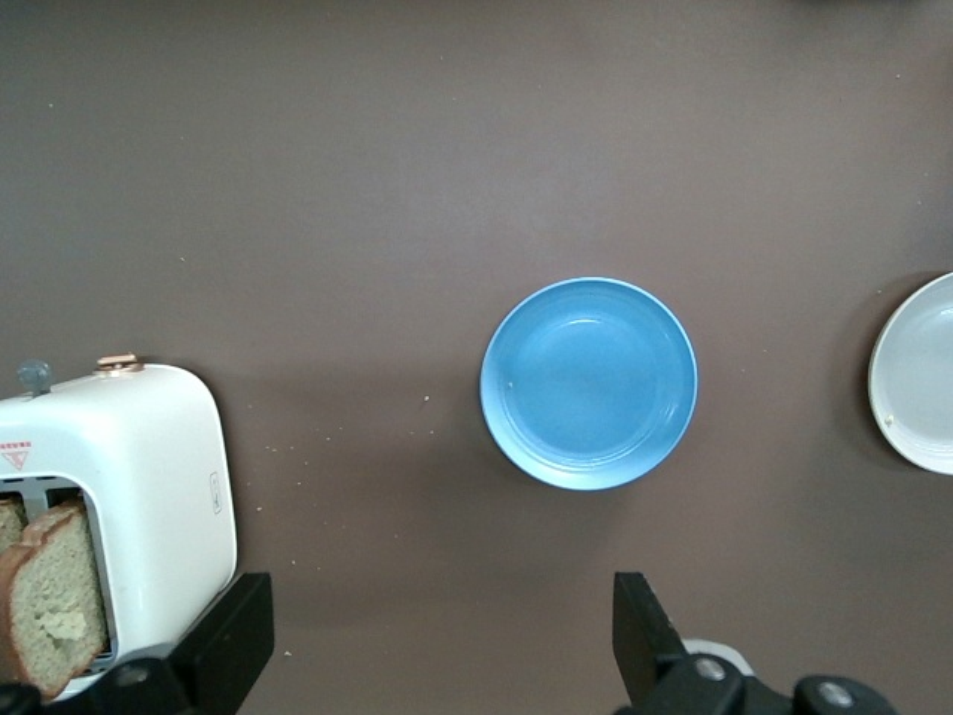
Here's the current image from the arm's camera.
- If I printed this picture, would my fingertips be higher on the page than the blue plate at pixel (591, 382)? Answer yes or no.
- No.
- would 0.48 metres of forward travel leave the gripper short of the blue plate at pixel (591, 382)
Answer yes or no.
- No
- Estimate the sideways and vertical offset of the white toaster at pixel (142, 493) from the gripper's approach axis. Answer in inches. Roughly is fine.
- Move 9 inches to the left and 2 inches down.
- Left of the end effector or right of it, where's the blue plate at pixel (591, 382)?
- Easy: right.
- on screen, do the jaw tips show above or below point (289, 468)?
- The jaw tips appear below point (289, 468) in the picture.
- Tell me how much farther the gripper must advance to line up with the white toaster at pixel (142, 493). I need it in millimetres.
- 241 millimetres ahead.
